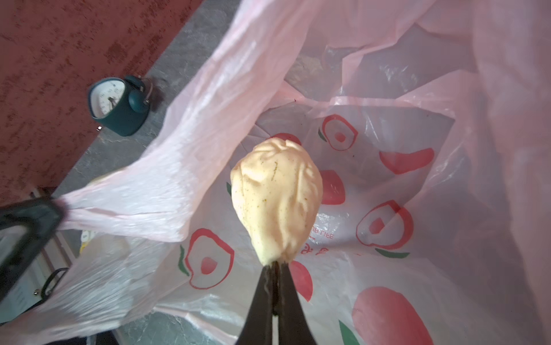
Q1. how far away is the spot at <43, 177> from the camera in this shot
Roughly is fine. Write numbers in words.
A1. forty-one centimetres

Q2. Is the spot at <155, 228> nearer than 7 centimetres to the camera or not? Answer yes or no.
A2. no

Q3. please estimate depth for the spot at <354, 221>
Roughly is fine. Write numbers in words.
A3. twenty-four centimetres

